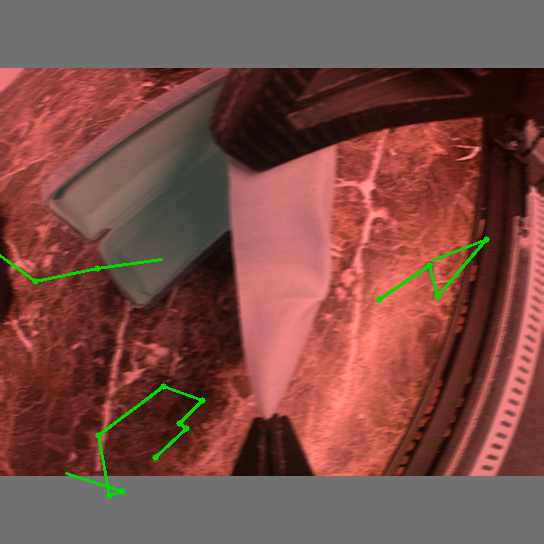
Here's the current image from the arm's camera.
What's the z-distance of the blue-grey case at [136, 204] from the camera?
That's 205 mm.
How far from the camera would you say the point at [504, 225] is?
About 233 mm from the camera.
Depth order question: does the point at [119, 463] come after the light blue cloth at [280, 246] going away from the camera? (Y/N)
Y
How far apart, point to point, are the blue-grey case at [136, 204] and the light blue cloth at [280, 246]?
Around 155 mm.
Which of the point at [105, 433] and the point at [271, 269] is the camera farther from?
I think the point at [105, 433].
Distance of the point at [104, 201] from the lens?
The depth is 194 mm.
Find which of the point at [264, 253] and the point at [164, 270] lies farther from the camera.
The point at [164, 270] is farther.
